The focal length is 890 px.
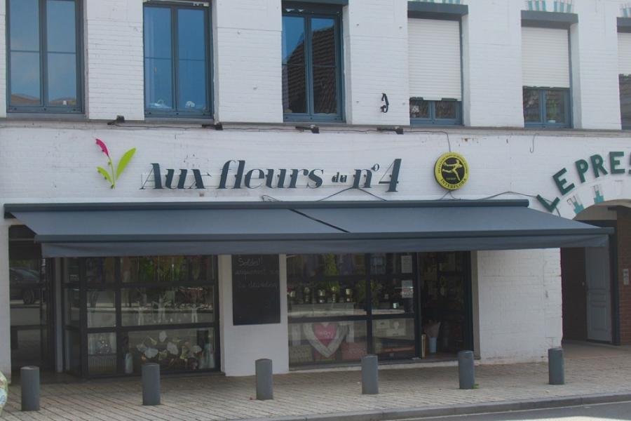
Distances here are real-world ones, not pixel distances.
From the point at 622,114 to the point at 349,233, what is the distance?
7506 millimetres

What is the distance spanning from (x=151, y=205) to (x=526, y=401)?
6147mm

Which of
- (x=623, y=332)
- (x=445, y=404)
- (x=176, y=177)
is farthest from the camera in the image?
(x=623, y=332)

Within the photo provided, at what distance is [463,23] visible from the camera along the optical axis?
1596 centimetres

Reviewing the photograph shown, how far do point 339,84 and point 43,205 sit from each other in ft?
17.7

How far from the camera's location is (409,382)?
44.9 feet

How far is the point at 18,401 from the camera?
11891mm

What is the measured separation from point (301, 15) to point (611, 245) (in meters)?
8.24

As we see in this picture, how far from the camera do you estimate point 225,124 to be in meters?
14.3

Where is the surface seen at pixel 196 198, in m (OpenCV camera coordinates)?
(-1.88, -0.18, 14.08)

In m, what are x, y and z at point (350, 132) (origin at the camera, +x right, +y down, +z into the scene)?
(0.58, -1.30, 14.96)

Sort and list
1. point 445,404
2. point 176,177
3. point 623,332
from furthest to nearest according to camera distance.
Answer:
point 623,332, point 176,177, point 445,404

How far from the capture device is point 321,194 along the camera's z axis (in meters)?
14.8

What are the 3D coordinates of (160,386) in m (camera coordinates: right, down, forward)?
(-2.15, 2.43, 12.36)

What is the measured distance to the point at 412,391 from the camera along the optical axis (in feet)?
41.9

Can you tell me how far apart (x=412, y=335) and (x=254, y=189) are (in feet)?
13.2

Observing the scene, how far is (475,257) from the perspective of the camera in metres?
15.9

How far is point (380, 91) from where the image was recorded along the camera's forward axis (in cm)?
1523

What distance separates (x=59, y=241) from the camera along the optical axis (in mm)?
11328

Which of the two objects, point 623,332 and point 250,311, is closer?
point 250,311

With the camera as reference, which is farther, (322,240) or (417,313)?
(417,313)

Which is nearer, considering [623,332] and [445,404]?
[445,404]

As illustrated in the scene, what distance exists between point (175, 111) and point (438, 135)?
454cm
